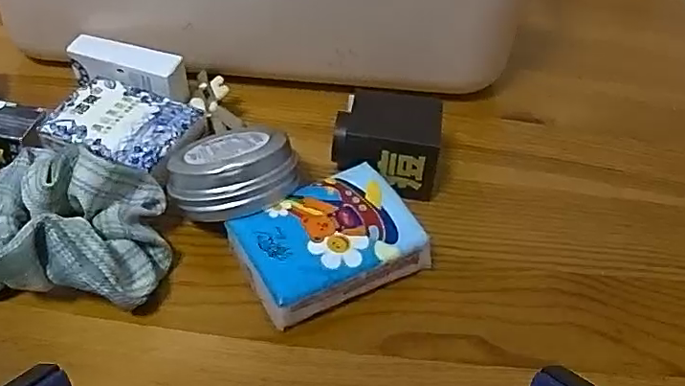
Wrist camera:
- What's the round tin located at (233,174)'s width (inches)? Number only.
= 2.1
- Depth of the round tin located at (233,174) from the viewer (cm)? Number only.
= 26.5
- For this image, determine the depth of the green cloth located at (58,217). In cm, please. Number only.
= 24.5
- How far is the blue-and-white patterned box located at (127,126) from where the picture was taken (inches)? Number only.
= 11.9
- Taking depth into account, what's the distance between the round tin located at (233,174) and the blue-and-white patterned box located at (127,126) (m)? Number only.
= 0.067
